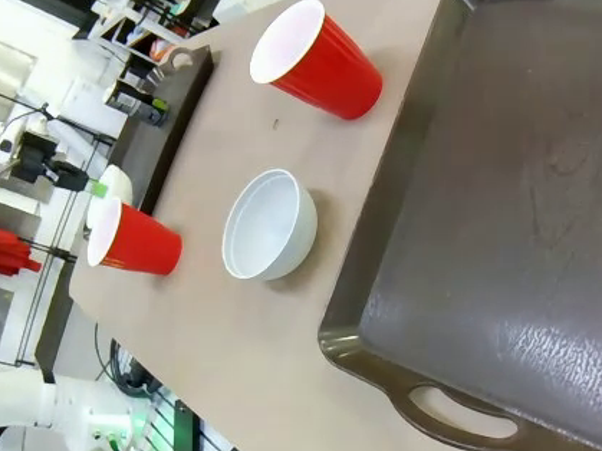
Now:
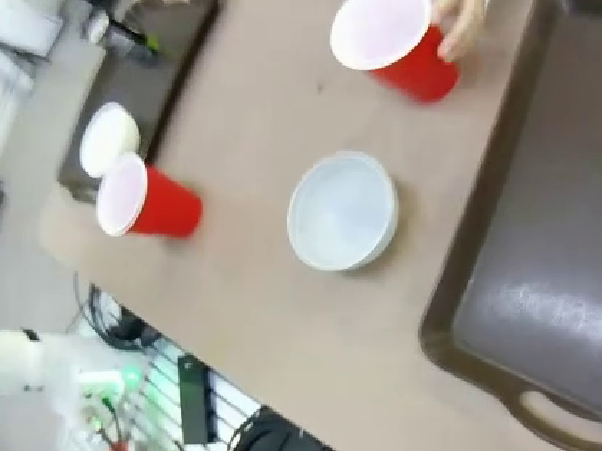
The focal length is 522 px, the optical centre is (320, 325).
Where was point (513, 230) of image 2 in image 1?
[417, 220]
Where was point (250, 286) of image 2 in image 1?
[206, 312]
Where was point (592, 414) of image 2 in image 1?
[495, 408]
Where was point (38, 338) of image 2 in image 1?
[54, 380]
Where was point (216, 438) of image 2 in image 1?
out of view
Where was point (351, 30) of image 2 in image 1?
[267, 51]
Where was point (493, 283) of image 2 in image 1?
[396, 277]
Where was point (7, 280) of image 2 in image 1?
[80, 354]
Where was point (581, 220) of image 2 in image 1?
[482, 196]
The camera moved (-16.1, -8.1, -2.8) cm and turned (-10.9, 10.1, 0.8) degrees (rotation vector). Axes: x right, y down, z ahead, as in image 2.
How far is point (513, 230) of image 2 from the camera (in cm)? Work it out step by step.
Match in image 1: (417, 220)
Lens distortion: too large to triangulate
Depth: about 42.2 cm
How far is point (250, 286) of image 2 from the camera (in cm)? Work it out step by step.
Match in image 1: (206, 312)
Lens distortion: small
Corrected for the turn = (206, 312) rotated by (10.9, -10.1, -0.8) degrees = (99, 209)
Disparity in x = 99 - 250 = -151 px
Pixels from centre = 99 - 320 = -221 px
Depth = (focal length * move right - pixels from centre * move ahead) / disparity = (522 * (-16.1) - (-221) * (-2.8)) / (-151) = (-8404.2 - 618.8) / (-151) = -9023 / (-151) = 59.8 cm
